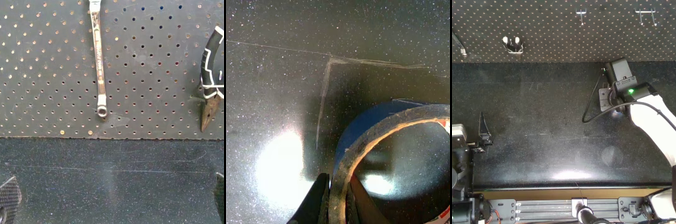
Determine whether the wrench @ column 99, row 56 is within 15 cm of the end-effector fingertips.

No.

